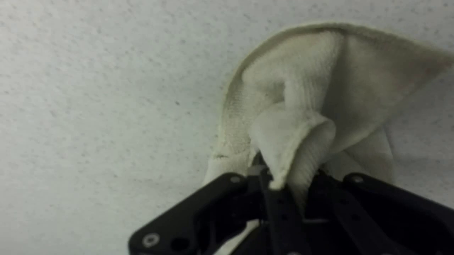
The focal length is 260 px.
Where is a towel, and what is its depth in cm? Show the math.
Position in the image: (324, 81)
Edges: (303, 209), (354, 24)
Apparent size = √((354 - 303)² + (209 - 24)²) = 192 px
True size ≈ 9.7 cm
Distance = focal length × true size / apparent size = 260 × 9.7 / 192 = 13.1 cm
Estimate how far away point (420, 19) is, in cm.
13.6
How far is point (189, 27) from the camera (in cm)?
14.9
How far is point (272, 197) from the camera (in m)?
0.10
